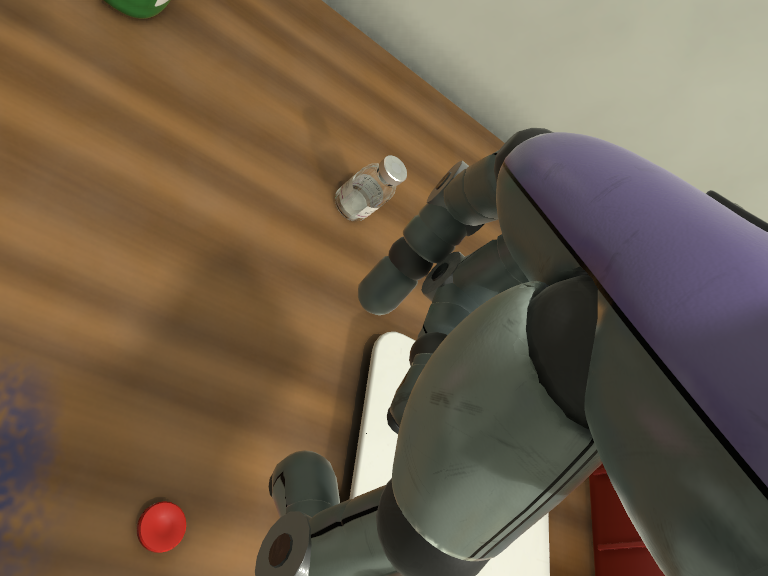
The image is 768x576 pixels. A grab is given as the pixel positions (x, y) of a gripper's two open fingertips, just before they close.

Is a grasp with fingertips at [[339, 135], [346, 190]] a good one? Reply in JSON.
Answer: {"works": false, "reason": "slips"}

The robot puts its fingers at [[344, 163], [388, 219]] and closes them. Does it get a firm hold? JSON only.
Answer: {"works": true}

